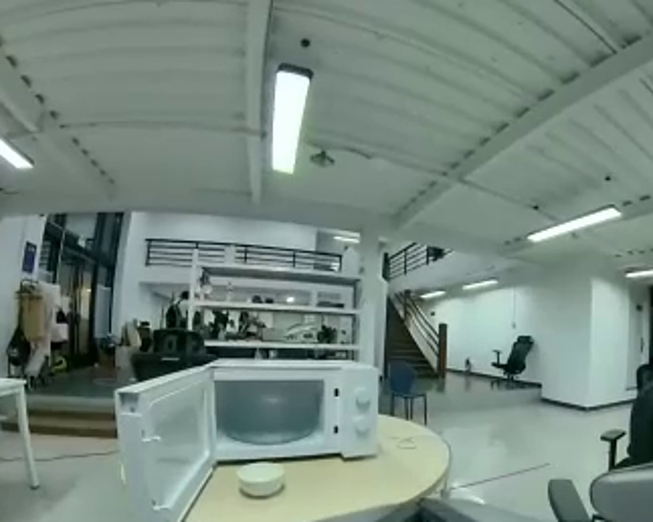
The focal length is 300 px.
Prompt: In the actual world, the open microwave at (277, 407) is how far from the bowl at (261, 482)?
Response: 25 centimetres.

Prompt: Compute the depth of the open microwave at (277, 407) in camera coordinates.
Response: 78 centimetres.

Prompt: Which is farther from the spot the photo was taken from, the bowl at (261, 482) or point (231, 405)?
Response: Point (231, 405).

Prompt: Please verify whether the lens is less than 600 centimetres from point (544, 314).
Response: Yes.

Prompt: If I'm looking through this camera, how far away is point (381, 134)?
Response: 281 centimetres.

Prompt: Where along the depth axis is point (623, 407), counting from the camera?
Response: 323 centimetres.

